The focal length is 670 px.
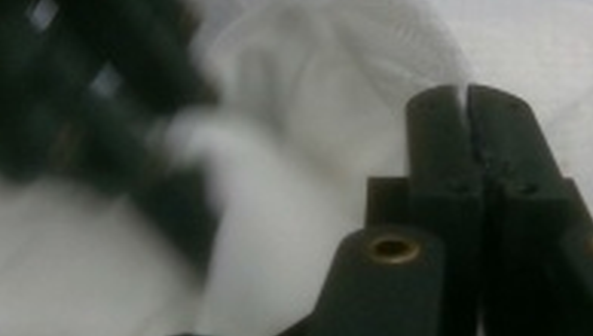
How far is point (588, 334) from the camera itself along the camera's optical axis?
0.061 m

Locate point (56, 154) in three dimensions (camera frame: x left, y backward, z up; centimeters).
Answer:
(4.9, -14.8, 0.3)

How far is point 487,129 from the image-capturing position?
9.2 centimetres

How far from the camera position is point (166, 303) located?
0.856 ft

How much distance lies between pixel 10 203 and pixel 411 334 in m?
0.242

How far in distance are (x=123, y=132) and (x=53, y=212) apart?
129 mm

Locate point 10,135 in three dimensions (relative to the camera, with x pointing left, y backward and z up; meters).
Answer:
(0.057, -0.145, 0.007)

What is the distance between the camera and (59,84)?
0.143m

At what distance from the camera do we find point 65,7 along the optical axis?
0.581 feet

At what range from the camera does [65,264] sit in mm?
263

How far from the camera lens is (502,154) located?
0.086 meters

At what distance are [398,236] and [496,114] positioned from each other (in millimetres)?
35

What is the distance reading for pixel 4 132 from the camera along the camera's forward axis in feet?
0.476

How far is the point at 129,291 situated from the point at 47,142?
0.127 m

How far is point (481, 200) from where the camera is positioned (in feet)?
0.262

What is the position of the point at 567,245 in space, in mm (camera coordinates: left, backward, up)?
(-28, -68, -8)
